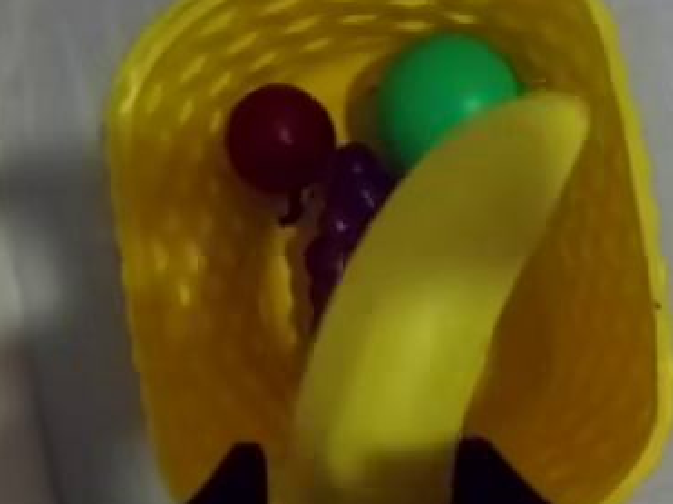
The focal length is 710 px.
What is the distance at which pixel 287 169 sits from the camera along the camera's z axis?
277 mm

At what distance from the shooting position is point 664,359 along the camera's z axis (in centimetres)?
22.2

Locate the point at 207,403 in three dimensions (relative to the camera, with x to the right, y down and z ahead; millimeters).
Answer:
(-47, 55, 247)

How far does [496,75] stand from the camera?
0.263 m

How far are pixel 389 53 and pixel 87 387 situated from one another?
0.804 ft

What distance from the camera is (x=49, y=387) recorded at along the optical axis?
0.381 m

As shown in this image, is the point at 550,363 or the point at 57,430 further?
the point at 57,430

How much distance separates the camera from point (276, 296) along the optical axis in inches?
12.14

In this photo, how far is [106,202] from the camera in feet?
1.230

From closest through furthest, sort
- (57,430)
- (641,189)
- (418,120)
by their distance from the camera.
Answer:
(641,189) → (418,120) → (57,430)

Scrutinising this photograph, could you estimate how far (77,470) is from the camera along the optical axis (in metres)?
0.378

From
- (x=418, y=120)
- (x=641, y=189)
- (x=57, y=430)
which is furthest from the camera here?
(x=57, y=430)

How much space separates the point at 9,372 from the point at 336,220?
0.214m

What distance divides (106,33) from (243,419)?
0.244 m

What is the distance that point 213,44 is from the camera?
255 mm

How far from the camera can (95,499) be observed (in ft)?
1.237

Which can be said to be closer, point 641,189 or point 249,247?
point 641,189

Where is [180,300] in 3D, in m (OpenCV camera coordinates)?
(-0.057, 0.017, 0.251)

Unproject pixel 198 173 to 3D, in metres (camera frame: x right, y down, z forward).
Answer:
(-0.055, -0.031, 0.274)

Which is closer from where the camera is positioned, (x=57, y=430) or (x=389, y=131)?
(x=389, y=131)

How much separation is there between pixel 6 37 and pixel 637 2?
363 millimetres

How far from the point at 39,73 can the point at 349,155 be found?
219 mm

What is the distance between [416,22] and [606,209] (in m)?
0.109
